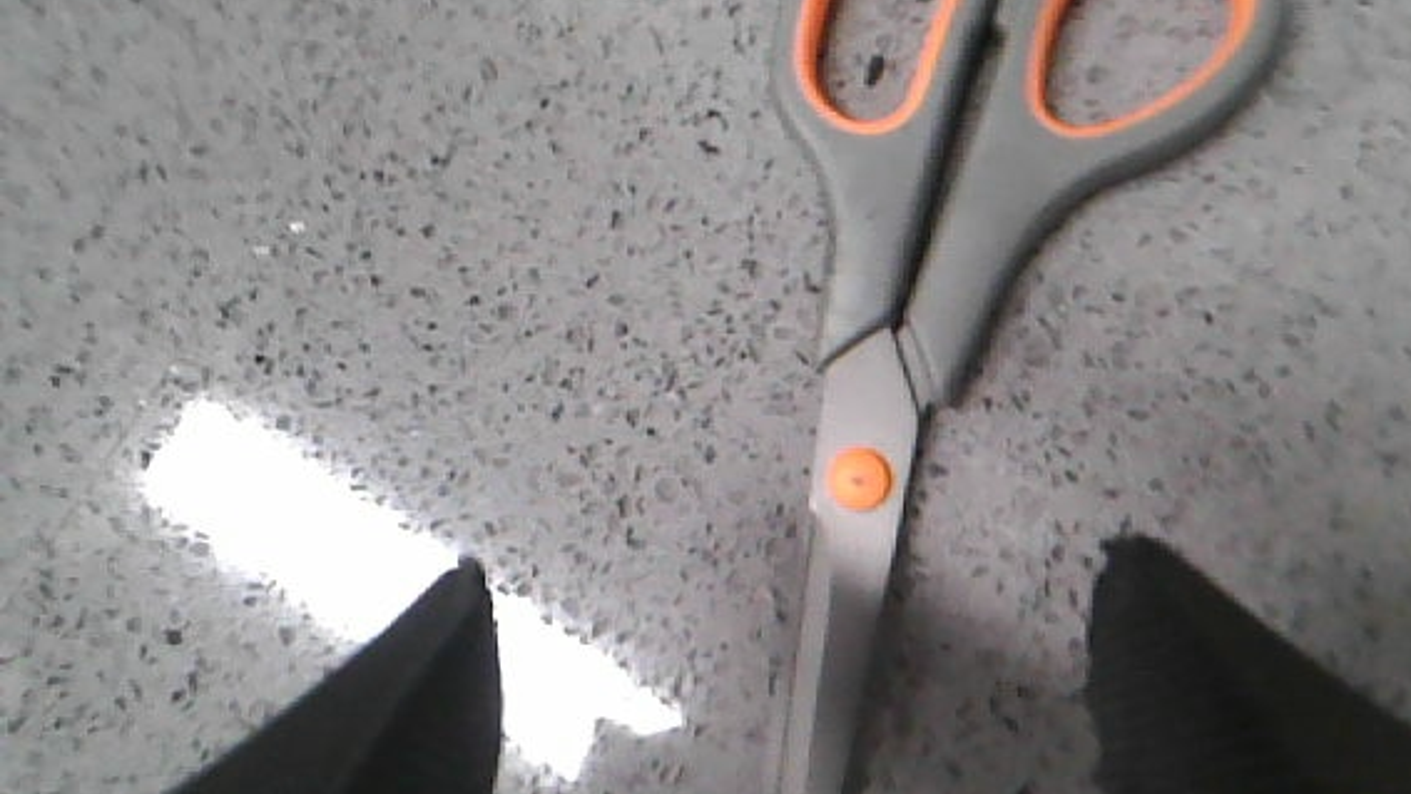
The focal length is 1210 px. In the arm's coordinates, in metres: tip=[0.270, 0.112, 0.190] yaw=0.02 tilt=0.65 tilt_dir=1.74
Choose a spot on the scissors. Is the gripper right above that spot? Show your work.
Scissors: at (931, 232)
Going straight down, the gripper lands at: (863, 651)
Offset right in the picture ~ 0.014 m
Offset up in the picture ~ 0.065 m
Picture right, in the arm's axes = (cos(yaw), sin(yaw)) = (cos(0.02), sin(0.02)) = (1.000, 0.020)
Picture up, in the arm's axes = (-sin(yaw), cos(yaw)) = (-0.020, 1.000)
Move = offset right * picture right + offset up * picture up = 0.014 * (1.000, 0.020) + 0.065 * (-0.020, 1.000) = (0.013, 0.065) m
New position = tip + move = (0.270, 0.112) + (0.013, 0.065) = (0.283, 0.177) m
Distance to move = sqrt(0.013**2 + 0.065**2) = 0.066 m
Lined up (within 0.02 m)? 0.066 >= 0.02, so no
